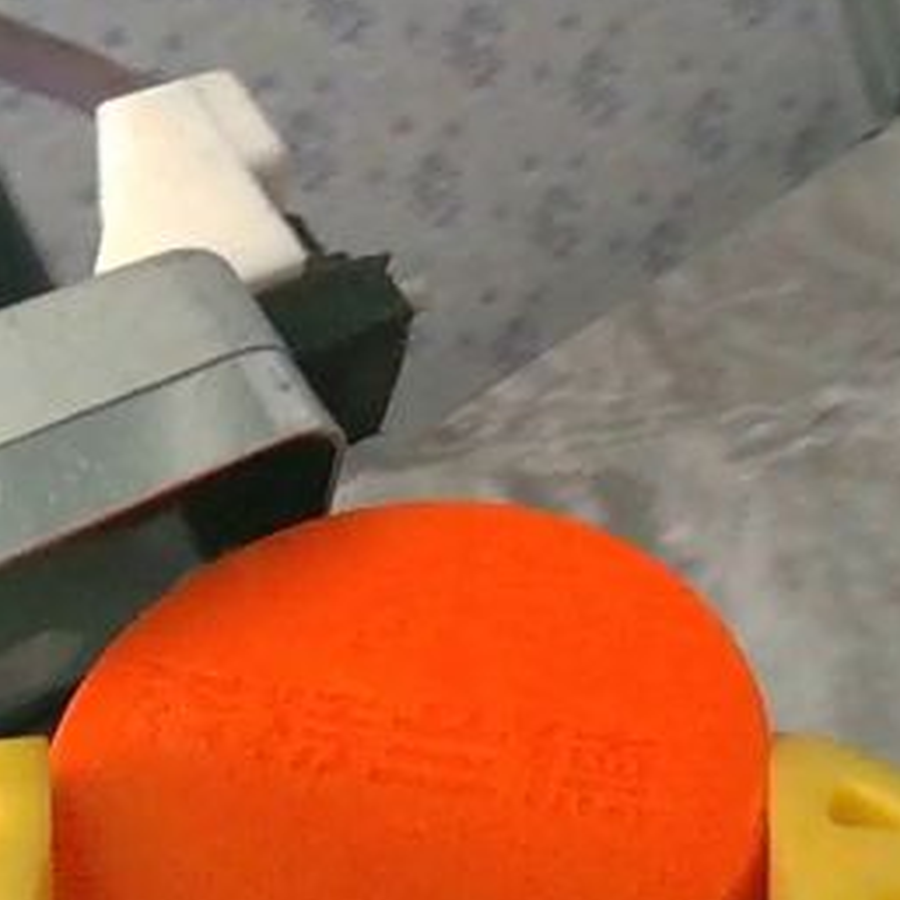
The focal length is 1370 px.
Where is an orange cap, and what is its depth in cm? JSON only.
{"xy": [411, 786], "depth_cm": 8.2}
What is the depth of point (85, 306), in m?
0.116
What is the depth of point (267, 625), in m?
0.095
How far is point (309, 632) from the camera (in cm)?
9.4
